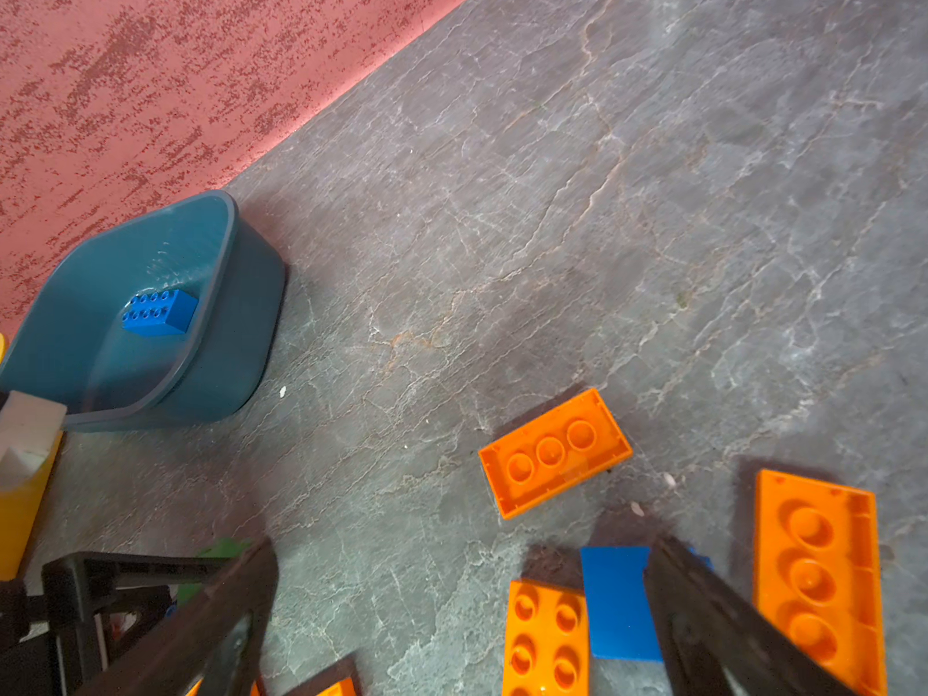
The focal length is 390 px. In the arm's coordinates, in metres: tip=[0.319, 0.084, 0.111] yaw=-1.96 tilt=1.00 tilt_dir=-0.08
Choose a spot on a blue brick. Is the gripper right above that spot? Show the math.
Blue brick: at (620, 619)
Going straight down, the gripper lands at: (549, 554)
Error right in the image ≈ 0.029 m
Error up in the image ≈ -0.018 m
Image right, in the arm's axes = (cos(yaw), sin(yaw)) = (cos(-1.96), sin(-1.96)) = (-0.379, -0.925)
Image up, in the arm's axes = (-sin(yaw), cos(yaw)) = (0.925, -0.379)
Move = error right × image right + error up × image up = 0.029 × (-0.379, -0.925) + (-0.018) × (0.925, -0.379) = (-0.028, -0.020) m
Target = tip + move = (0.319, 0.084) + (-0.028, -0.020) = (0.291, 0.064) m
Length of the move = √((-0.028)² + (-0.020)²) = 0.034 m
Lined up (within 0.02 m)? 0.034 ≥ 0.02, so no
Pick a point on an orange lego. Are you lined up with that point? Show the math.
Orange lego: at (817, 561)
Going straight down, the gripper lands at: (549, 554)
Error right in the image ≈ 0.094 m
Error up in the image ≈ -0.002 m
Image right, in the arm's axes = (cos(yaw), sin(yaw)) = (cos(-1.96), sin(-1.96)) = (-0.379, -0.925)
Image up, in the arm's axes = (-sin(yaw), cos(yaw)) = (0.925, -0.379)
Move = error right × image right + error up × image up = 0.094 × (-0.379, -0.925) + (-0.002) × (0.925, -0.379) = (-0.037, -0.086) m
Target = tip + move = (0.319, 0.084) + (-0.037, -0.086) = (0.282, -0.002) m
Length of the move = √((-0.037)² + (-0.086)²) = 0.094 m
Lined up (within 0.02 m)? 0.094 ≥ 0.02, so no
